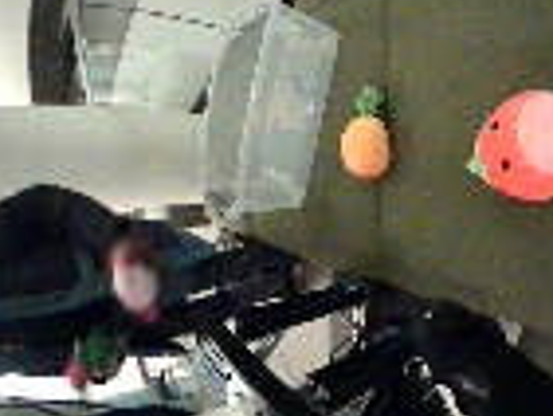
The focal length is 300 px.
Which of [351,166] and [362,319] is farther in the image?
[362,319]

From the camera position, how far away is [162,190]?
169.1cm

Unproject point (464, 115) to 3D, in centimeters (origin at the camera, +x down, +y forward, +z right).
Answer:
(-14.5, 36.5, 26.7)

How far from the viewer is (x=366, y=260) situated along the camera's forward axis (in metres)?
0.561

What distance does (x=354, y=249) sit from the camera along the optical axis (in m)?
0.591

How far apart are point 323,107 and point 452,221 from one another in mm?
388

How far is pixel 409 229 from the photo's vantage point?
46.4 centimetres

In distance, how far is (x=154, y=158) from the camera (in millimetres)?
1661

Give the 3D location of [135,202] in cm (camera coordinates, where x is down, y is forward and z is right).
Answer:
(-3.4, 162.2, -76.8)

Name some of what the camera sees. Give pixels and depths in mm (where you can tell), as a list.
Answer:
- clear plastic container (276,104)
- smaller orange toy (366,143): 458 mm
- round red toy (527,143): 205 mm

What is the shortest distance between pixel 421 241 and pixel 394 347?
18.2 centimetres

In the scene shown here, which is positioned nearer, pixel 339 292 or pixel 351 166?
pixel 351 166

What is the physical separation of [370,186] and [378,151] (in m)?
0.102

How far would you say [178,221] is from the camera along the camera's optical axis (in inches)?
108.71

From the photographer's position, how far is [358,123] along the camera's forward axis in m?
0.471

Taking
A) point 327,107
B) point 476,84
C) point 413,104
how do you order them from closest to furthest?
point 476,84, point 413,104, point 327,107

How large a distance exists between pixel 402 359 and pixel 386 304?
0.276m

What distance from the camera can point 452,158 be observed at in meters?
0.386
